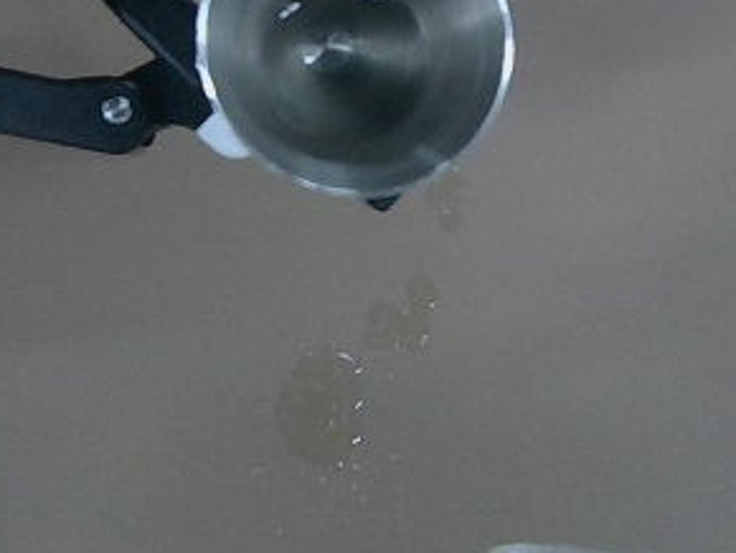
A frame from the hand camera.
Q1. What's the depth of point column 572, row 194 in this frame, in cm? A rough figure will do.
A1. 42

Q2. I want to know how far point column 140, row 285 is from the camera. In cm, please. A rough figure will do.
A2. 42

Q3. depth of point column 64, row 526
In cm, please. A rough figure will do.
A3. 40

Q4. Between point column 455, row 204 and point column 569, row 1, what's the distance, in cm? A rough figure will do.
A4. 9

